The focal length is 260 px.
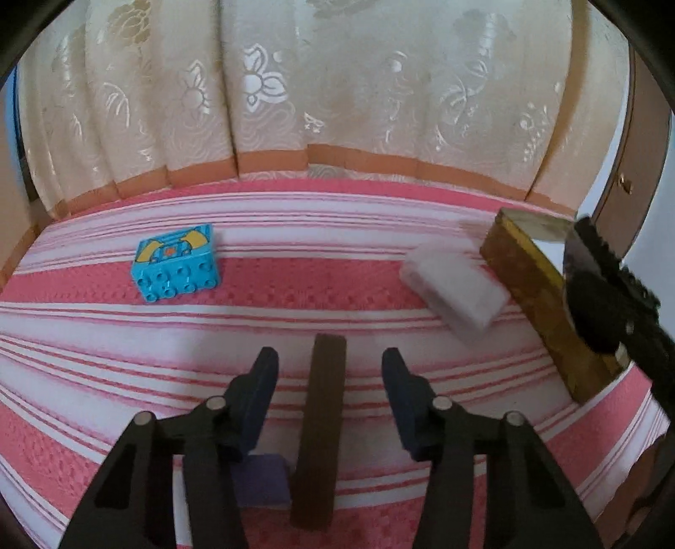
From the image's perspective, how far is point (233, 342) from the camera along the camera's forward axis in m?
0.15

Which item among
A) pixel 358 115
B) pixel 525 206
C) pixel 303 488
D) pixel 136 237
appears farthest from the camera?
pixel 525 206

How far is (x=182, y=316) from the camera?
15.5 centimetres

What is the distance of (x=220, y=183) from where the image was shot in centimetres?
29.3

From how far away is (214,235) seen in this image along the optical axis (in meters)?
0.22

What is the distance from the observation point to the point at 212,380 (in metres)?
0.13

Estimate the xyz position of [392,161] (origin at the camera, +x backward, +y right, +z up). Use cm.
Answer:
(-31.6, 8.5, 17.4)

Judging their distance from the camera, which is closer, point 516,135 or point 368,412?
point 368,412

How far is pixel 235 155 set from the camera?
280 millimetres

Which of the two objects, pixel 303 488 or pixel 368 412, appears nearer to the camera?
pixel 303 488

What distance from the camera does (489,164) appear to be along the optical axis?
327mm

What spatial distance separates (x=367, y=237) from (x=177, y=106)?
0.27 meters

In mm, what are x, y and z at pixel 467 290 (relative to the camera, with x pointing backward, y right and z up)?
(-164, 97, -1)

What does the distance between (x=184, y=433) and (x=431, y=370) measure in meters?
0.14

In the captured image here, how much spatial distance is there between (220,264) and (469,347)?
0.20 m

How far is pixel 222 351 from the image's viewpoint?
14.2cm

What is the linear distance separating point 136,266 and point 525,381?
0.29 m

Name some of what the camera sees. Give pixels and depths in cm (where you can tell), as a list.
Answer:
- pink striped cloth (127, 414): 10.2 cm
- long brown block (321, 427): 11.3 cm
- gold tin tray (532, 296): 17.3 cm
- small purple block (264, 482)
- blurred white block (454, 289): 16.3 cm
- blue toy brick (177, 264): 15.0 cm
